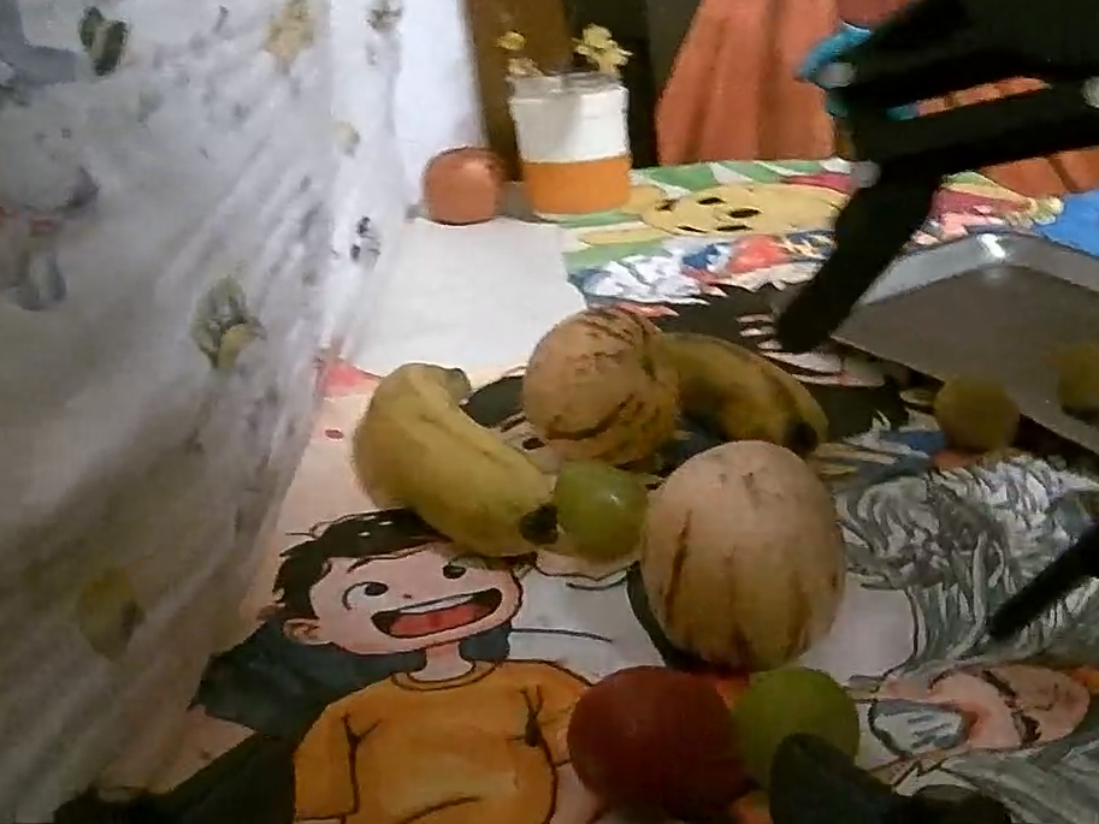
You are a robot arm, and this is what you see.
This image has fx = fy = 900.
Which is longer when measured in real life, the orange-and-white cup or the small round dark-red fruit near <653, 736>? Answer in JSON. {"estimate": "orange-and-white cup"}
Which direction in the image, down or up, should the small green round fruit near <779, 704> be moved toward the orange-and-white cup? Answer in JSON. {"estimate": "up"}
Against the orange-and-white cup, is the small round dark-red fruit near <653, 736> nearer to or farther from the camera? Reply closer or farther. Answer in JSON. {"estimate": "closer"}
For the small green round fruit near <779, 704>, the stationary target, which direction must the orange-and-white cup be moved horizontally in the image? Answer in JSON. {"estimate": "right"}
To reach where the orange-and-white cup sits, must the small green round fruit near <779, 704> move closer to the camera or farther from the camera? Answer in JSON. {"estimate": "farther"}
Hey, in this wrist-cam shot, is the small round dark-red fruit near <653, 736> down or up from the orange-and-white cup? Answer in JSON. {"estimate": "down"}
